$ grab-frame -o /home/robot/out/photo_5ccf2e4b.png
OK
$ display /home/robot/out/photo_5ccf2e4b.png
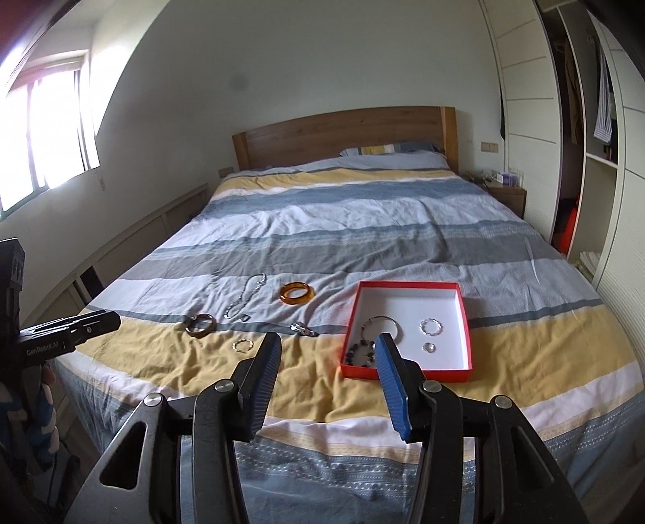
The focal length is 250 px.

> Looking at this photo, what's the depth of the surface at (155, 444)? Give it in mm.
44
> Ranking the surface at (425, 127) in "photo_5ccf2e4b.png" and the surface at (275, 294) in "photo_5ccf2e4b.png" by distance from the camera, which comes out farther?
surface at (425, 127) in "photo_5ccf2e4b.png"
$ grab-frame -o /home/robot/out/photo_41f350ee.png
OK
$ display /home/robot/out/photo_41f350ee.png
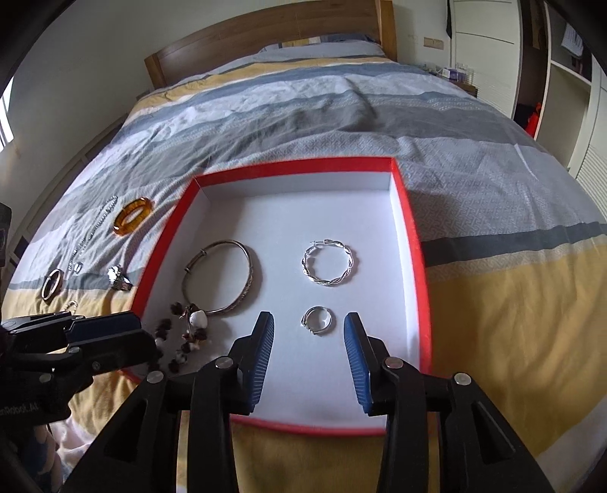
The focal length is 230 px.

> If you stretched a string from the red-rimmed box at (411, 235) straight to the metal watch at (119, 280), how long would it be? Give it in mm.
299
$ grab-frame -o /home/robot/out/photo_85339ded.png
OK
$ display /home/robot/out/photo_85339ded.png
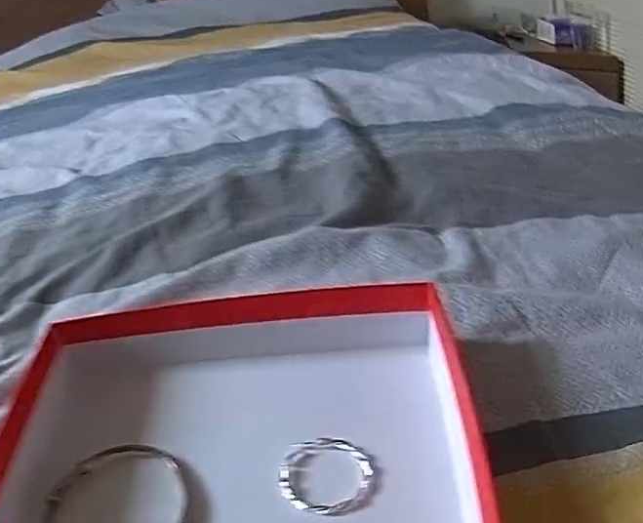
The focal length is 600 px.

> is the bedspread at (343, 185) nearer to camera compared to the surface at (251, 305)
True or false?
False.
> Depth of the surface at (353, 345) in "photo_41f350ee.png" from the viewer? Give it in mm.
96
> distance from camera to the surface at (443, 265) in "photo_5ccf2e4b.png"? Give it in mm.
553
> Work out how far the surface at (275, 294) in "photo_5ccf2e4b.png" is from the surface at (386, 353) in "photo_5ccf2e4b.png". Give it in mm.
502
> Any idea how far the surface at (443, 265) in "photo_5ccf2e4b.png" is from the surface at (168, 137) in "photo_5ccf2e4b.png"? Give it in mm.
2272
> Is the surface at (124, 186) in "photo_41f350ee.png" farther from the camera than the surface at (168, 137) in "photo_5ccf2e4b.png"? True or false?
False.
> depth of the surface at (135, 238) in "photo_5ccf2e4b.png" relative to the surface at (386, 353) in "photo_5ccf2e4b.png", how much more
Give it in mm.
1290
